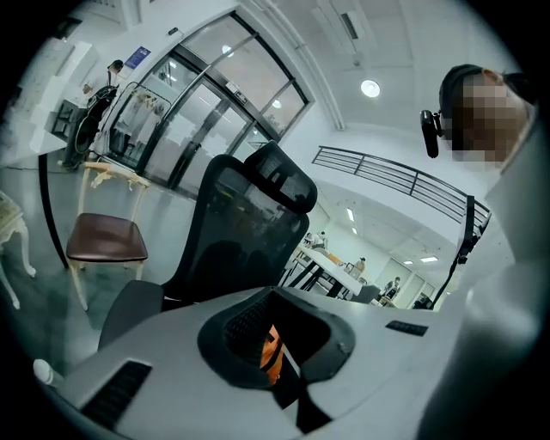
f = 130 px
Need to know if the surface at (x=350, y=188) is further from the camera than the surface at (x=285, y=186).
[A] Yes
[B] No
A
What's the depth of the surface at (x=186, y=151) in this frame?
[A] 2.23 m
[B] 1.39 m
A
Of the surface at (x=302, y=213) and the surface at (x=368, y=168), which is a longer way from the camera?
[A] the surface at (x=368, y=168)
[B] the surface at (x=302, y=213)
A
What distance separates the surface at (x=302, y=213) from the surface at (x=368, y=168)?
[A] 3.54 m
[B] 5.62 m
A
